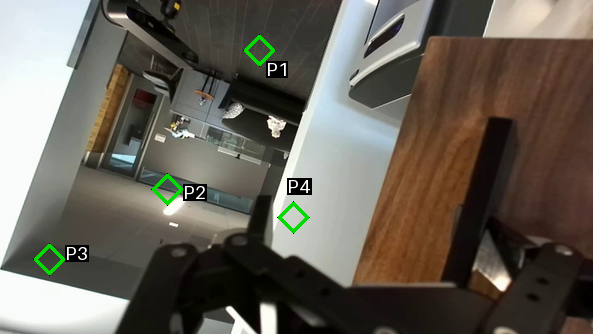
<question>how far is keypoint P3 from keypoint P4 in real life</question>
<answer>About 2.01 m</answer>
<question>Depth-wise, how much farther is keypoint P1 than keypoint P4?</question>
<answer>About 2.89 m</answer>
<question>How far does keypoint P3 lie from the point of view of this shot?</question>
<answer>About 2.15 m</answer>
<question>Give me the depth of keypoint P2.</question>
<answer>About 6.39 m</answer>
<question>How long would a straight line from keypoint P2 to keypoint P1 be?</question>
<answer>About 3.69 m</answer>
